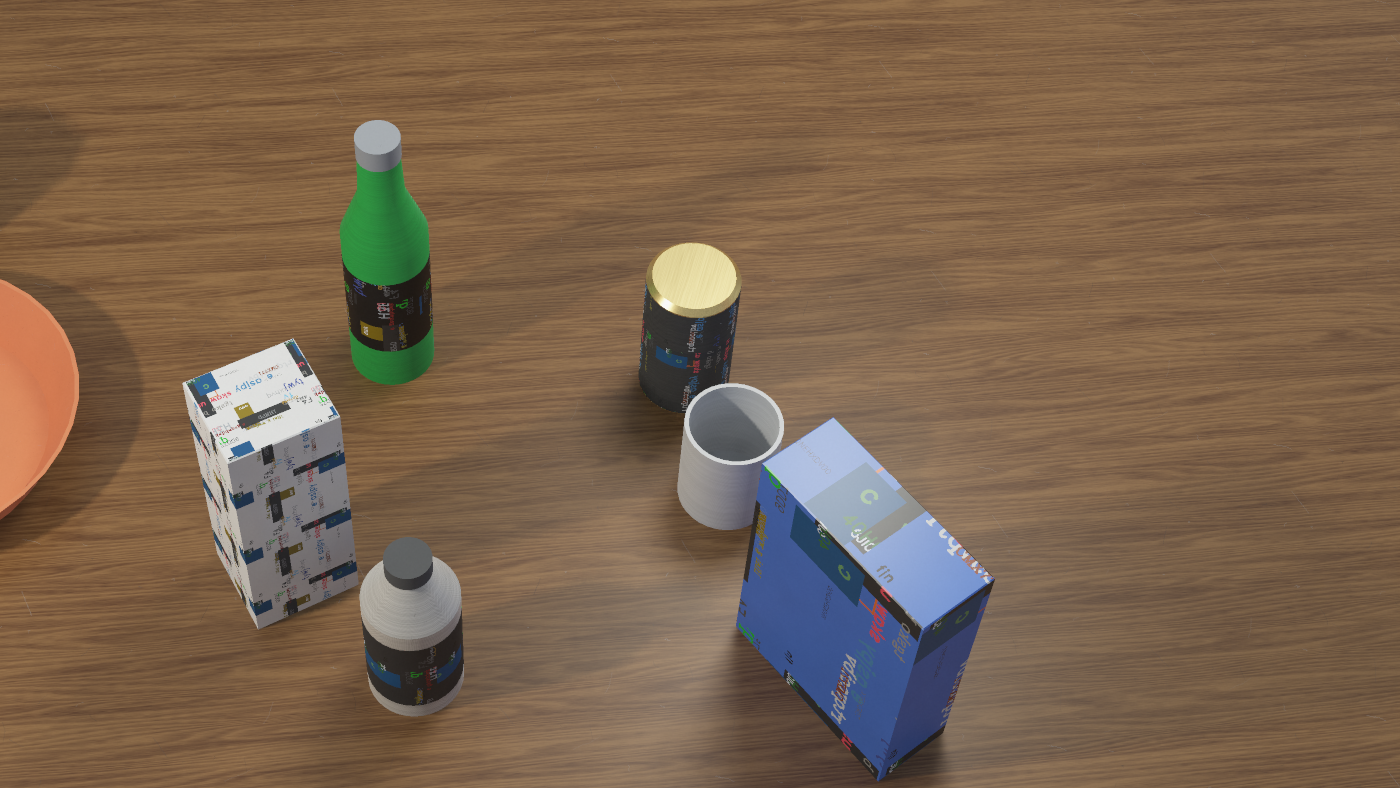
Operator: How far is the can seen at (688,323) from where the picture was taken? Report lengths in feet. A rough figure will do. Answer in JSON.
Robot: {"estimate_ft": 5}
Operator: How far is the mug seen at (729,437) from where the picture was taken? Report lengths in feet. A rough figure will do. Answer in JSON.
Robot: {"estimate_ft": 5}
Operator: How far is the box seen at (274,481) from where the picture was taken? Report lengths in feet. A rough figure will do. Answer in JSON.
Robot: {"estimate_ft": 4}
